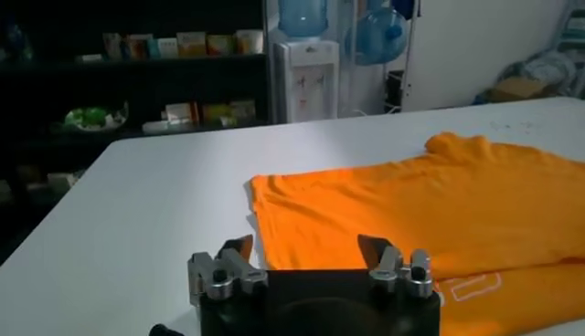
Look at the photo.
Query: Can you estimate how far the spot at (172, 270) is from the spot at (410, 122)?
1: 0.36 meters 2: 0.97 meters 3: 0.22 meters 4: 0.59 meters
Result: 4
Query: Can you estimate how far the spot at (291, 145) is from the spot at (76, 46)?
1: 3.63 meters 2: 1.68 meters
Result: 2
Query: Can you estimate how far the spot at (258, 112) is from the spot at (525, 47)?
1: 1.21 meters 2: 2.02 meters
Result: 2
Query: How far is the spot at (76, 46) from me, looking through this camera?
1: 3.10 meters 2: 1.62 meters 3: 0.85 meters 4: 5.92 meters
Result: 2
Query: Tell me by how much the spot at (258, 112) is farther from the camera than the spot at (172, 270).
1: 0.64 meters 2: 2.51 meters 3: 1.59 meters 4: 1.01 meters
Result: 3
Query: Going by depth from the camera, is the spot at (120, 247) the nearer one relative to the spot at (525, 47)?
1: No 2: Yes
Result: 2
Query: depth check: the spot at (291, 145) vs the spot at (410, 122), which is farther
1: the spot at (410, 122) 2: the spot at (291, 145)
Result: 1
